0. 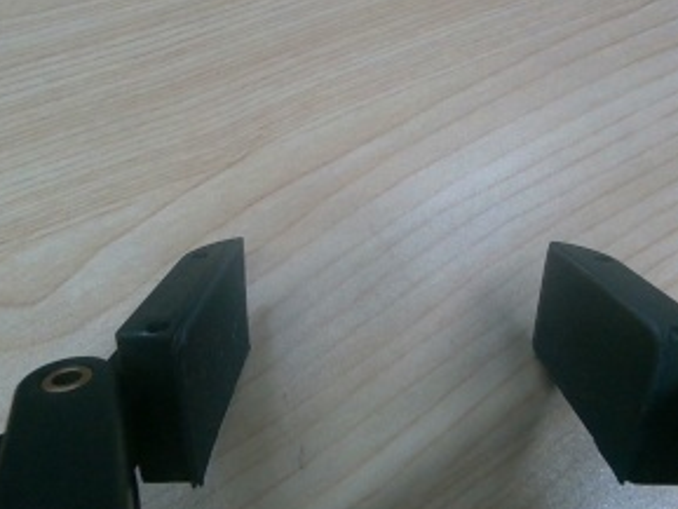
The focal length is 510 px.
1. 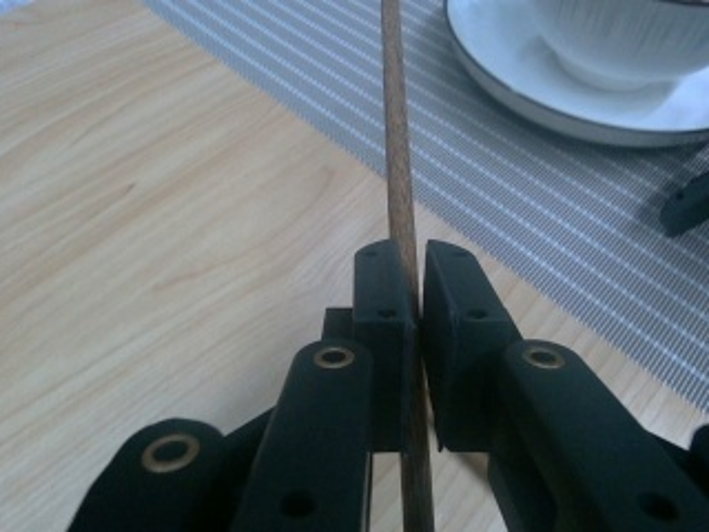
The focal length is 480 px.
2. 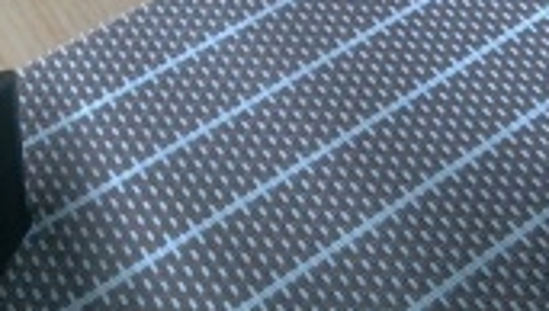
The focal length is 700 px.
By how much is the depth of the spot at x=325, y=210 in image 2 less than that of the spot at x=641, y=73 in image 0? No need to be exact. 0.04 m.
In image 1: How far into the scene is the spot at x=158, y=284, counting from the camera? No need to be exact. About 0.20 m.
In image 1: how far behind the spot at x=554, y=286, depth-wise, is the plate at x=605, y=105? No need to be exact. About 0.05 m.
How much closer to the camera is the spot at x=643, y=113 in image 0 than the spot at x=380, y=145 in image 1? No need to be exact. 0.11 m.
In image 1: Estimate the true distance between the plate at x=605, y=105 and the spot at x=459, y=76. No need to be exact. About 0.08 m.
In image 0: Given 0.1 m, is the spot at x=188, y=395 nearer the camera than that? Yep.
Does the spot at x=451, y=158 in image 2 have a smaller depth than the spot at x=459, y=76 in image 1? Yep.
